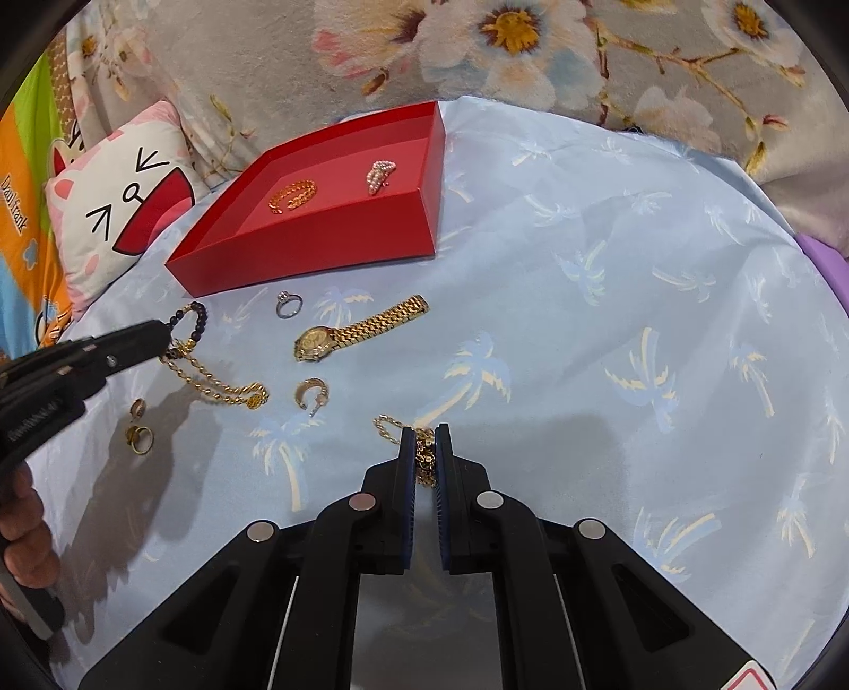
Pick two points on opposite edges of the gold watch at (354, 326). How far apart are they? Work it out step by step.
Actual span ~ 8.1 cm
Opposite edges: (294, 352), (423, 298)
Span in pixels = sqrt((423 - 294)**2 + (352 - 298)**2) = 140 px
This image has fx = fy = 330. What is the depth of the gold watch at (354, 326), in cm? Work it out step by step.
Distance = focal length * actual span / span in pixels = 330 * 8.1 / 140 = 19.1 cm
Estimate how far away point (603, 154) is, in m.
0.240
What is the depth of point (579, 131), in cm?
26.6
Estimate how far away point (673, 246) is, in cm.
18.2
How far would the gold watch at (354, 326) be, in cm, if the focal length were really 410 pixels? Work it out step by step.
Distance = focal length * actual span / span in pixels = 410 * 8.1 / 140 = 23.7 cm
